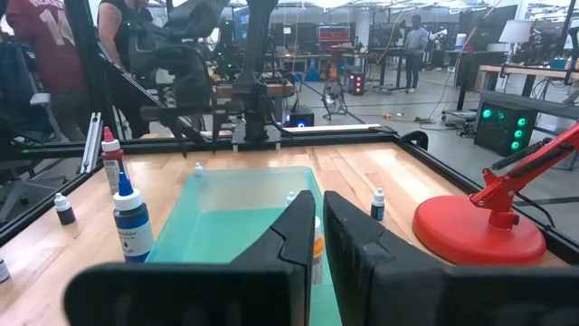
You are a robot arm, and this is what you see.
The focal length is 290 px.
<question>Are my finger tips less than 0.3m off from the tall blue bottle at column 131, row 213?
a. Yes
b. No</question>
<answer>a</answer>
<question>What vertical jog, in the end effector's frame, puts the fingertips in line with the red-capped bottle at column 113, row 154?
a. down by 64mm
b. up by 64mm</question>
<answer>a</answer>
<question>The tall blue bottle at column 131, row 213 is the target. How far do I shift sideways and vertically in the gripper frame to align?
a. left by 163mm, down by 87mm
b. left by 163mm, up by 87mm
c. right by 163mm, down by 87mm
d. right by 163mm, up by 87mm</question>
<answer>a</answer>
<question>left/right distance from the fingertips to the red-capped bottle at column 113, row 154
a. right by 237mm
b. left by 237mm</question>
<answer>b</answer>
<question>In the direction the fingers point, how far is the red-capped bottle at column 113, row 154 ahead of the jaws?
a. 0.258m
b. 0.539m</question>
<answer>a</answer>
